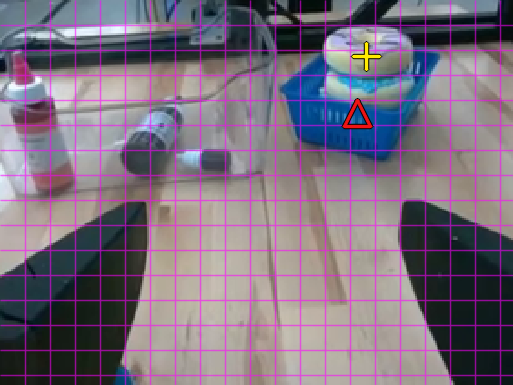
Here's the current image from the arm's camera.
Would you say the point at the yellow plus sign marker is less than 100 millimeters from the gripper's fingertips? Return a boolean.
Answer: False
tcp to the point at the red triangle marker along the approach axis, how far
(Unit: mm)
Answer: Approximately 315 millimeters.
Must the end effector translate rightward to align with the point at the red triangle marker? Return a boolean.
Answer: True
